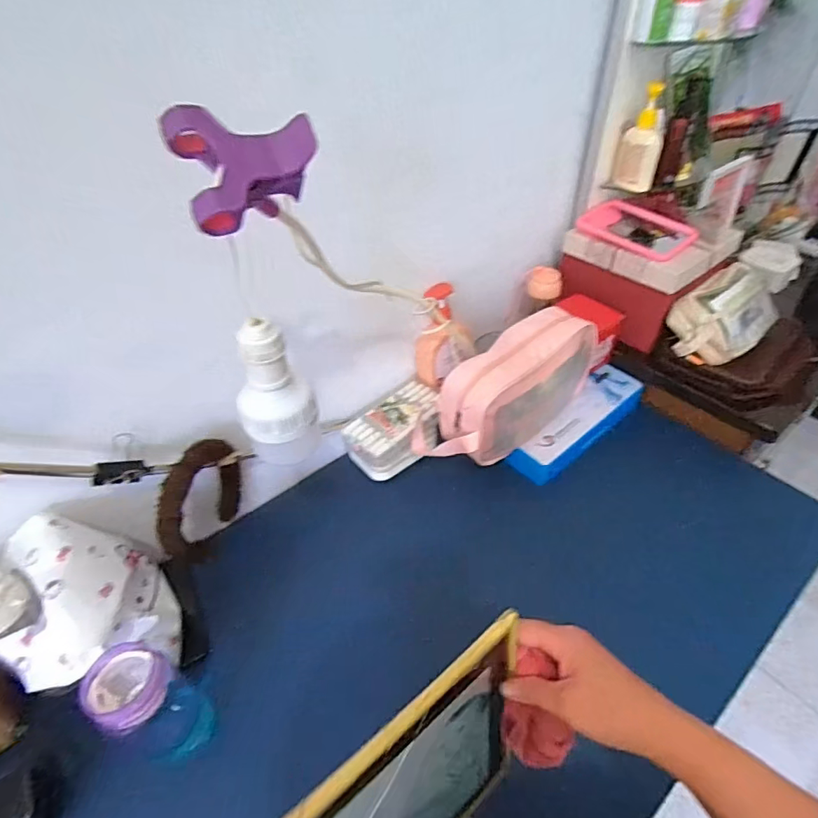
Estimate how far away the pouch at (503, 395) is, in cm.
73.1
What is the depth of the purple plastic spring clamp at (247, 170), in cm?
31.4
